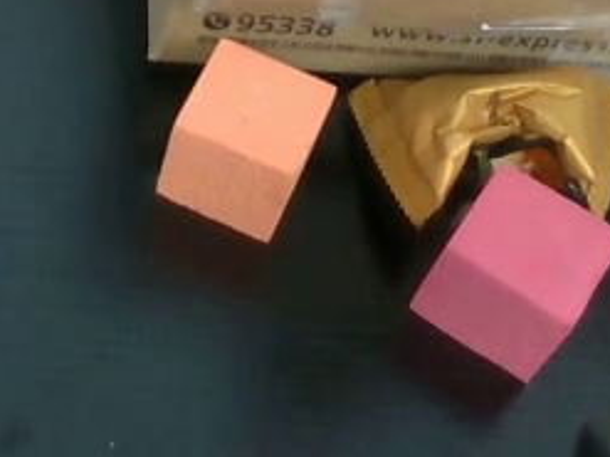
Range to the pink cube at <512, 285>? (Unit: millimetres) 418 millimeters
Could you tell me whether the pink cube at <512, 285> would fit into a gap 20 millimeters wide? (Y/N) N
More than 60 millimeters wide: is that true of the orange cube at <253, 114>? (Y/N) N
